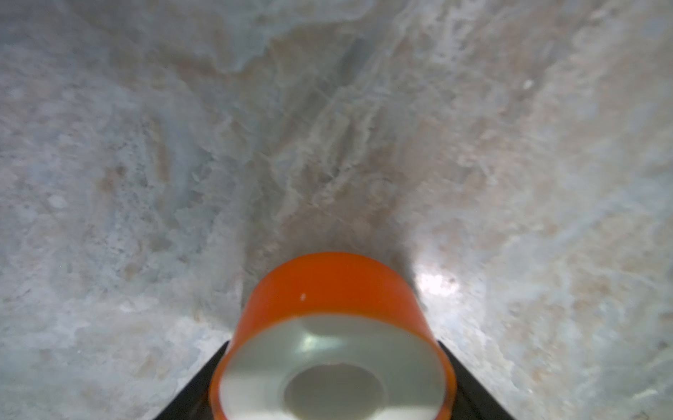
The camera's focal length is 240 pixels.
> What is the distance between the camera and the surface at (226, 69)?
Maybe 7.9 centimeters.
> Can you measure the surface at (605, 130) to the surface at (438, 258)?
The distance is about 6.9 centimeters.
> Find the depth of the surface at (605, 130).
8.4 centimeters or so.
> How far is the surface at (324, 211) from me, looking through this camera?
The depth is 9.4 centimeters.
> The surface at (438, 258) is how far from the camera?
Around 10.0 centimeters.
